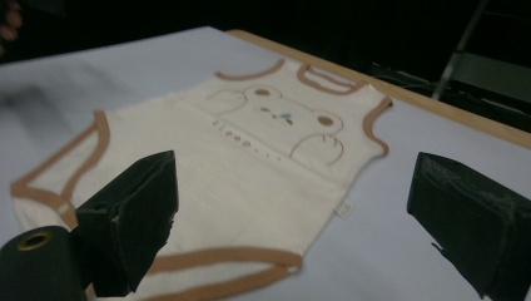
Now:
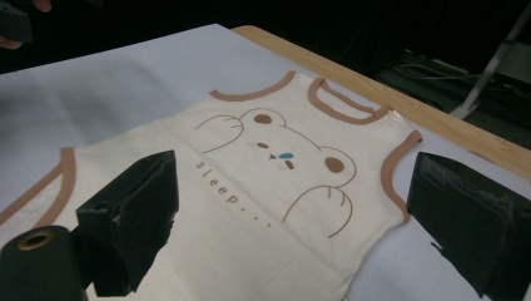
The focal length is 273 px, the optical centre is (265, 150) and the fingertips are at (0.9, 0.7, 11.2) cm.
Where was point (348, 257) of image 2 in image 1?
[344, 175]
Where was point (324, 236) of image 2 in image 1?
[324, 164]
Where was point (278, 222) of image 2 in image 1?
[286, 157]
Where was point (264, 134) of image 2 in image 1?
[265, 102]
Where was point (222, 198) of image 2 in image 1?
[237, 143]
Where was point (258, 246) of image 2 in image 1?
[272, 172]
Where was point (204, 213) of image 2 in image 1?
[225, 153]
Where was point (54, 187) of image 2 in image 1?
[92, 140]
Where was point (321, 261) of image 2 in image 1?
[323, 178]
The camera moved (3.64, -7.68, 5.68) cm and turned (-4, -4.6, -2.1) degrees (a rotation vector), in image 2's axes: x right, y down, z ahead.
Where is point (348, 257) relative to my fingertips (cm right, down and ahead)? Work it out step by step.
Same point in image 1: (344, 175)
Lens distortion: small
With the camera's turn undone = (344, 175) rotated by (4, 4.6, 2.1) degrees = (367, 160)
Shift in y = 160 - 257 = -97 px
Pixels from centre = 160 - 150 = 10 px
Depth = (focal length * move down - pixels from centre * move ahead) / shift = (273 * (-7.68) - 10 * 5.68) / (-97) = (-2096.64 - 56.8) / (-97) = -2153.44 / (-97) = 22.2 cm
Right of the camera = (x - centre x) * depth / focal length = (348 - 265) * 22.2 / 273 = 6.7 cm
Down from the camera = (y - centre y) * depth / focal length = (257 - 150) * 22.2 / 273 = 8.7 cm
From the fingertips = (right, down, depth) - fingertips = (6.7, 8.7, 22.2) - (0.9, 0.7, 11.2) = (5.8, 8.0, 11.0) cm
Would the fingertips close on that exact spot? no
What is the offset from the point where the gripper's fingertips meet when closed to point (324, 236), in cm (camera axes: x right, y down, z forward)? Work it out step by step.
Same point in image 1: (324, 164)
Lens distortion: small
With the camera's turn undone = (324, 164) rotated by (4, 4.6, 2.1) degrees = (347, 148)
Shift in y = 148 - 236 = -88 px
Pixels from centre = 148 - 150 = -2 px
Depth = (focal length * move down - pixels from centre * move ahead) / shift = (273 * (-7.68) - (-2) * 5.68) / (-88) = (-2096.64 - (-11.36)) / (-88) = -2085.28 / (-88) = 23.7 cm
Right of the camera = (x - centre x) * depth / focal length = (324 - 265) * 23.7 / 273 = 5.1 cm
Down from the camera = (y - centre y) * depth / focal length = (236 - 150) * 23.7 / 273 = 7.5 cm
From the fingertips = (right, down, depth) - fingertips = (5.1, 7.5, 23.7) - (0.9, 0.7, 11.2) = (4.2, 6.8, 12.5) cm
Would the fingertips close on that exact spot? no
